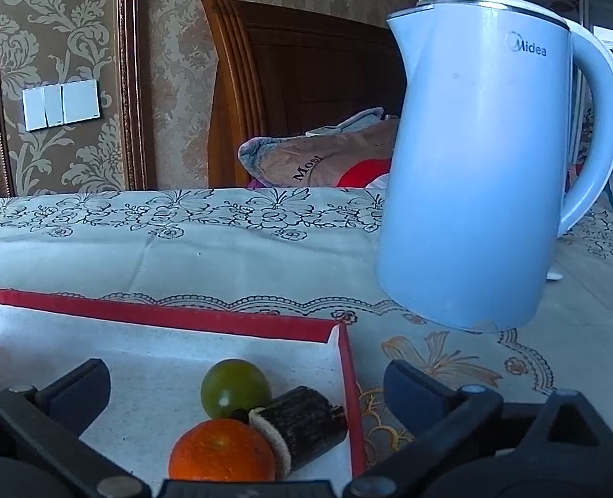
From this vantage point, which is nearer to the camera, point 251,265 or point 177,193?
point 251,265

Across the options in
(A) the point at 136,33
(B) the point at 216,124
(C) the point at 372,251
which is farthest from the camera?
(B) the point at 216,124

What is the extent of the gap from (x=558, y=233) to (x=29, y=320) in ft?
1.32

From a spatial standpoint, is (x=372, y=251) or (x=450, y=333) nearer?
(x=450, y=333)

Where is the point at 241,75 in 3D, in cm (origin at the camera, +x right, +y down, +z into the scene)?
(-16.0, -45.5, 105.7)

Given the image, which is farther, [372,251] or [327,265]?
[372,251]

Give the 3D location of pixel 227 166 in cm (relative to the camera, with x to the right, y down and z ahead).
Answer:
(-21.2, -22.5, 114.9)

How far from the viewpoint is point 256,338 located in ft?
0.78

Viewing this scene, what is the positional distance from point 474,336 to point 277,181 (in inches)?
30.41

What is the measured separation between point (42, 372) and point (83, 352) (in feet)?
0.10

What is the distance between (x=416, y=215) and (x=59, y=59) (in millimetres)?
819

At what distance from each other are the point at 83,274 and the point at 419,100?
298mm

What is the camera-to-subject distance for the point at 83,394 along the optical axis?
0.10 m

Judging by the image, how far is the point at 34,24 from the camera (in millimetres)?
662

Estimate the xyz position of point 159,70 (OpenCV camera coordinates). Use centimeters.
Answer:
(-36.3, -45.9, 98.8)

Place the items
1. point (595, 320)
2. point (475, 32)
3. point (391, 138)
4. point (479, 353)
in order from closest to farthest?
point (475, 32) → point (479, 353) → point (595, 320) → point (391, 138)

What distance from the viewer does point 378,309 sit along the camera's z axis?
1.020 ft

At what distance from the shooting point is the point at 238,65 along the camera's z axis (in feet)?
3.43

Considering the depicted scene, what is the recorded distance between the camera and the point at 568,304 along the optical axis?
0.33 m

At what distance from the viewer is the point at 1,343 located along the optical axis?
229 millimetres

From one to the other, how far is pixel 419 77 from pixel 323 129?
108.0 cm

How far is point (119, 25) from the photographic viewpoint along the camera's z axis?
0.81m

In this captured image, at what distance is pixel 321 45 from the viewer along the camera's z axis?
52.18 inches
